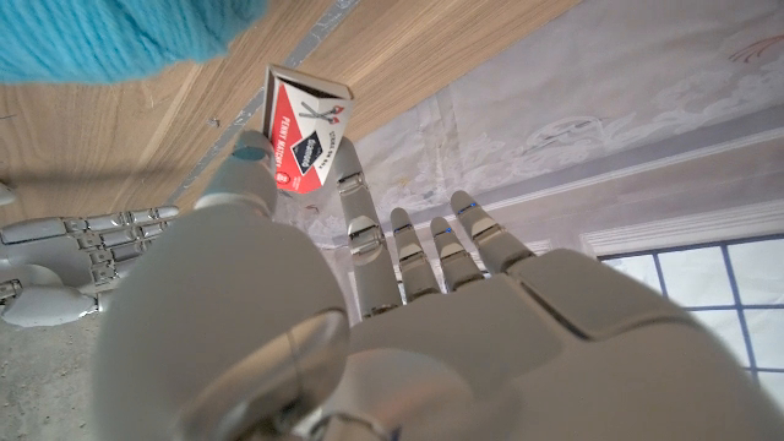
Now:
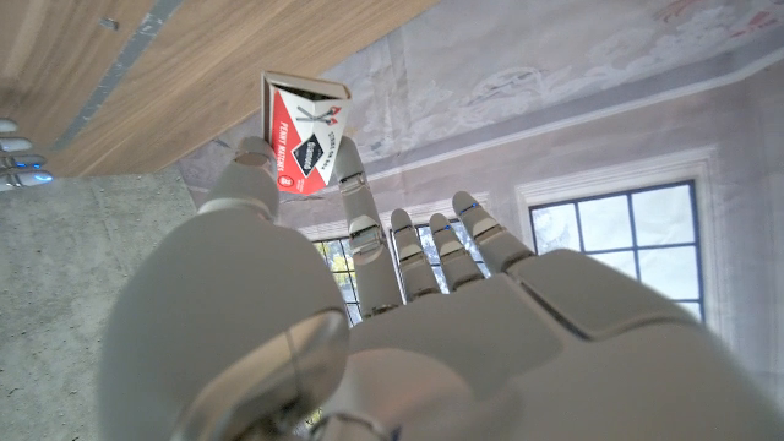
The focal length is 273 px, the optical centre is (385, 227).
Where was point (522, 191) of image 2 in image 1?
[588, 240]
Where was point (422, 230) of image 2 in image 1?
hidden
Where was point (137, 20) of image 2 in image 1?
[233, 116]
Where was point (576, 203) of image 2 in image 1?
[655, 254]
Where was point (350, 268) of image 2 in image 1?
hidden
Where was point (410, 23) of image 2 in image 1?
[459, 82]
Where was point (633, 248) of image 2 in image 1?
[737, 306]
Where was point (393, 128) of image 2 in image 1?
[445, 177]
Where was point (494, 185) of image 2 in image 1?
[555, 234]
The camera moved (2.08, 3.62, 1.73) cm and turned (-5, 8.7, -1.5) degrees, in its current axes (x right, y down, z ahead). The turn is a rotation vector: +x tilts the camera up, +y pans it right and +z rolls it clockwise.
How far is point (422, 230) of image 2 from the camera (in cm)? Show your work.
Same point in image 1: hidden, so can't triangulate
Estimated depth ≈ 47.1 cm
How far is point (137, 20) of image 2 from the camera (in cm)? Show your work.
Same point in image 1: (233, 116)
Lens distortion: small, but non-square pixels can throw off triangulation
Estimated depth ≈ 29.4 cm
